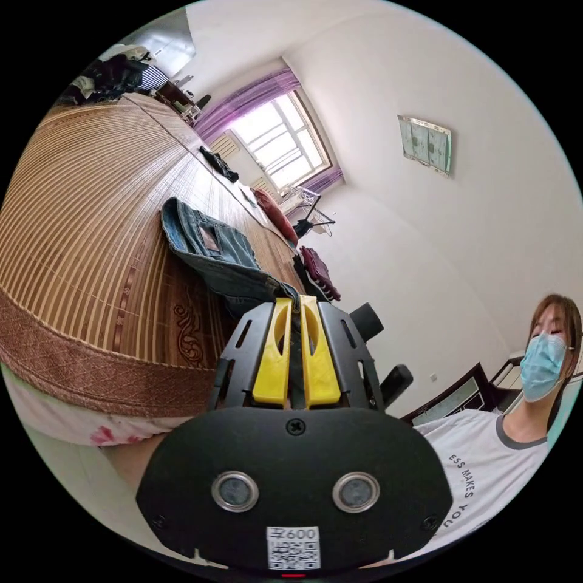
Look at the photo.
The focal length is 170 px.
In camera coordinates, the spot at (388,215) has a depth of 4.020 m.
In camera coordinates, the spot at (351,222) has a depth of 4.528 m.
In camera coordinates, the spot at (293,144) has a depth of 3.974 m.
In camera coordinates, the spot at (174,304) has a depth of 0.282 m.
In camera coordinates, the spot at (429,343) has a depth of 2.683 m.
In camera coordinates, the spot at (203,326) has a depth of 0.321 m.
